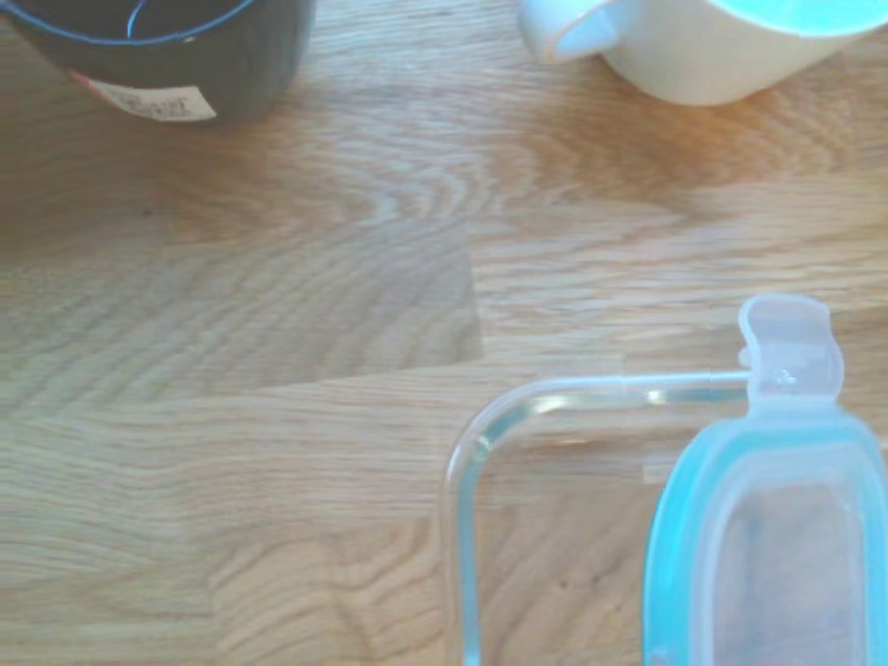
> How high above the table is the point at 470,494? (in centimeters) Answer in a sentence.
Relative to the table, the height of the point at 470,494 is 0.0 centimeters.
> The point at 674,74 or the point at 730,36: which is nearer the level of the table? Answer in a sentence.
The one that's lower is the point at 674,74.
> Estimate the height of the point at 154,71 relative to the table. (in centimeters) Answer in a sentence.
The point at 154,71 is 9.0 centimeters above the table.
